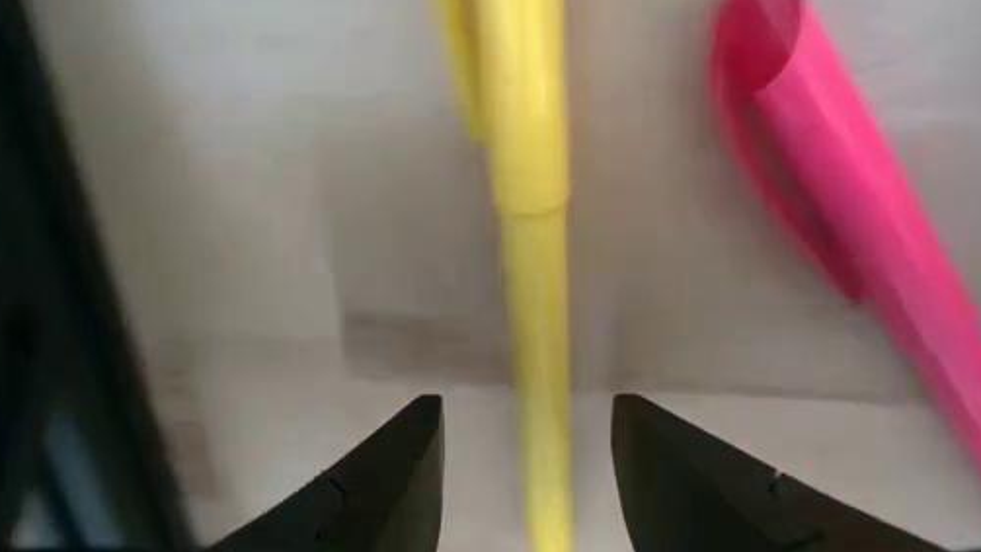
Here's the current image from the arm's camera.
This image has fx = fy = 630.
- Imagine showing someone this image flipped left-to-right; which object would they see farther right, the yellow marker at pixel column 529, row 254 or the pink marker at pixel column 880, row 293?
- the yellow marker
- Cutting the photo along a vertical line between the yellow marker at pixel column 529, row 254 and the pink marker at pixel column 880, row 293, which half, left or right, would the pink marker at pixel column 880, row 293 end up in?
- right
